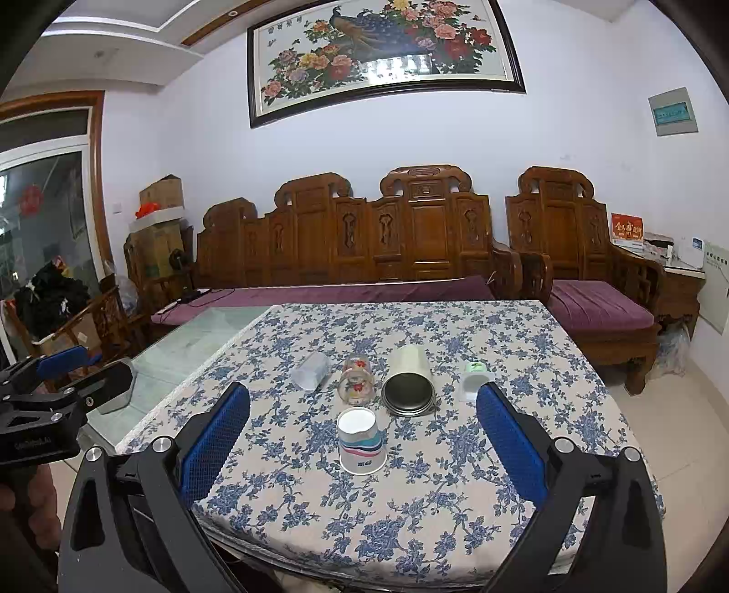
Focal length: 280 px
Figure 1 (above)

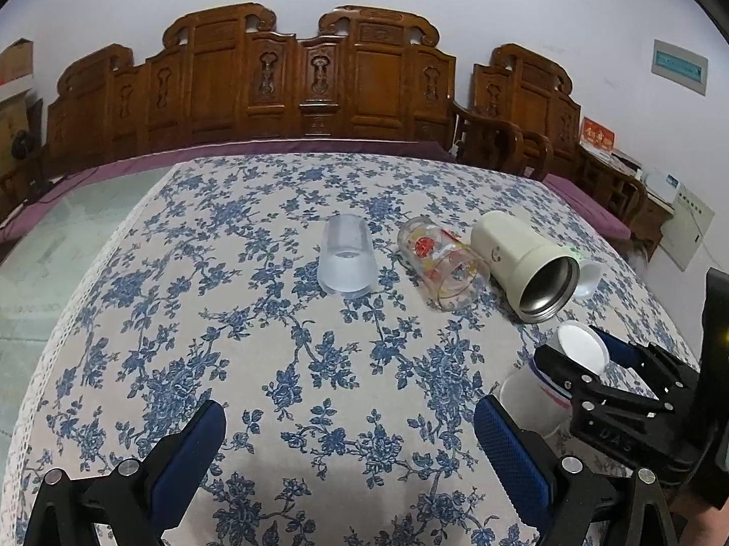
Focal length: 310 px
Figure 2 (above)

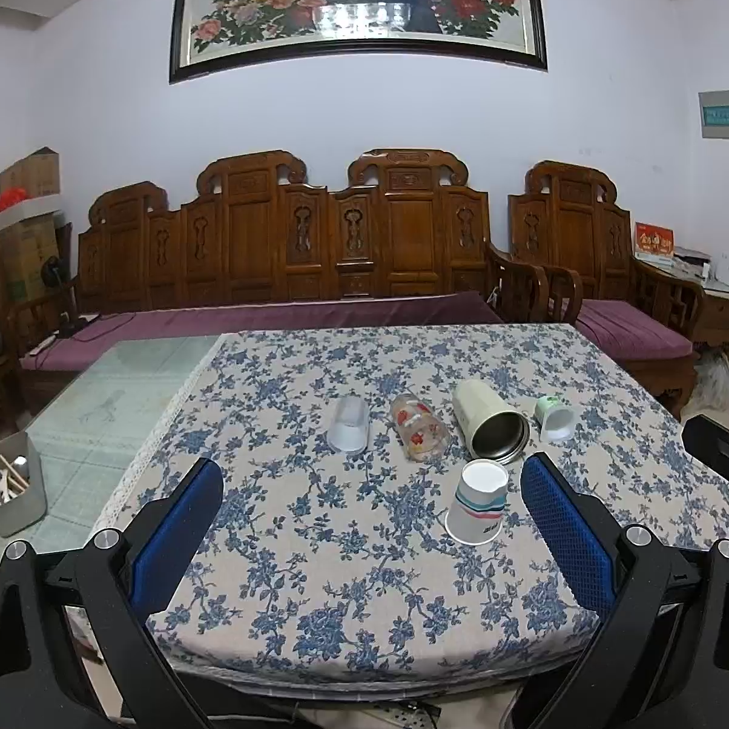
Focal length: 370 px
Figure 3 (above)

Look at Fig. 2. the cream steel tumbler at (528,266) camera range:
0.273 meters
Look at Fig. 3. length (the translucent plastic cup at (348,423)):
0.095 meters
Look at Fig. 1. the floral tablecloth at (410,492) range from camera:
0.318 meters
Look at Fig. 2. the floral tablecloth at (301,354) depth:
0.264 meters
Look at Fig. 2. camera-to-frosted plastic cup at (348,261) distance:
0.303 meters
